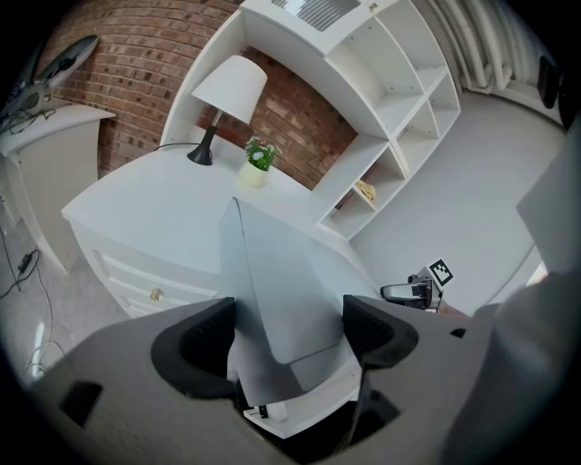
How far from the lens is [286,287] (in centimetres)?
9.5

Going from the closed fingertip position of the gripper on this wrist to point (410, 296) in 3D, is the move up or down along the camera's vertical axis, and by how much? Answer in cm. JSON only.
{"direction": "down", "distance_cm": 6.7}

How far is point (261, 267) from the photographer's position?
0.094m

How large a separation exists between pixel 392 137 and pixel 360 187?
0.886 feet

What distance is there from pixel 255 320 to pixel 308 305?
0.041 metres

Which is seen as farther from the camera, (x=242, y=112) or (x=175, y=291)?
(x=242, y=112)

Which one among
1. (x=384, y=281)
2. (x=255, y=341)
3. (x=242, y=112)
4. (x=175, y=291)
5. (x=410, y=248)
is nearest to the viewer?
(x=255, y=341)

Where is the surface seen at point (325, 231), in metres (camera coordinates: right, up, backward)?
(0.180, 0.004, -0.688)

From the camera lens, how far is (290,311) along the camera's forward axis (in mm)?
82

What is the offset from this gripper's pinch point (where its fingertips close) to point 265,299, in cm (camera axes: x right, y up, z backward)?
(-2.3, 1.2, 3.2)

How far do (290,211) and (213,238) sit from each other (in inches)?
15.21

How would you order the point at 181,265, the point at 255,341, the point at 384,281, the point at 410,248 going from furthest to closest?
the point at 384,281
the point at 410,248
the point at 181,265
the point at 255,341

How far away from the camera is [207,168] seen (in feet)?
1.362

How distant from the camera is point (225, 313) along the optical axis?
0.071m

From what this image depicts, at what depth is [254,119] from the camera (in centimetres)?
54.7

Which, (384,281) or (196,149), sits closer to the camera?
(196,149)

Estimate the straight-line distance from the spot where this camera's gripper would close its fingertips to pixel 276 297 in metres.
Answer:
0.033

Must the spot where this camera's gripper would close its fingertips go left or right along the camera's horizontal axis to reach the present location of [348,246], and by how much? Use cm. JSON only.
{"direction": "right", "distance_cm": 32.6}

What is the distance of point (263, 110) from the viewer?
20.70 inches

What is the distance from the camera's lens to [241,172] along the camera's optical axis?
1.615ft

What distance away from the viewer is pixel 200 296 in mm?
250

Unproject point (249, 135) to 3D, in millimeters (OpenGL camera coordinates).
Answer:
(-207, 486, -594)

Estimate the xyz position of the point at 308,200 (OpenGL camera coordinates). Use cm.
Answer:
(10.5, 18.6, -78.8)

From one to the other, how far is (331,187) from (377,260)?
2.190 feet

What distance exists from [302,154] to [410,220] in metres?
0.858

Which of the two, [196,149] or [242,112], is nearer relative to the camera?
[242,112]

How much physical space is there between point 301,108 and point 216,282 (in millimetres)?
804
